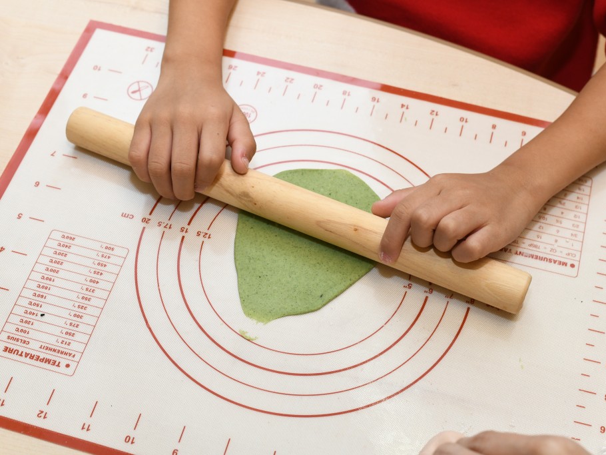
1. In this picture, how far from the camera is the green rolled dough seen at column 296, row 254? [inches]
18.6
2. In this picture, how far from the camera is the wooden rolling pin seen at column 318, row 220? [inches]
18.1
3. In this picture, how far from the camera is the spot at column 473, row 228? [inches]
17.4
